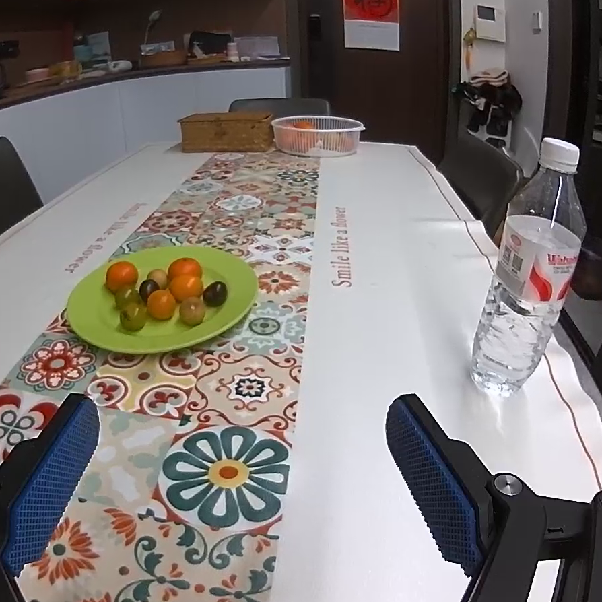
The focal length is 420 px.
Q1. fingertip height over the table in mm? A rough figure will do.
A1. 166 mm.

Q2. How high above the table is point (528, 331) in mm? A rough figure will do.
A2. 78 mm.

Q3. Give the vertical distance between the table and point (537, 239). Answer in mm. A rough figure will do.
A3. 154 mm.

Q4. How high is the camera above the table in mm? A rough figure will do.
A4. 263 mm.

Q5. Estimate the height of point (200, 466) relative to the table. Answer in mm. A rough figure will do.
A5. 0 mm.

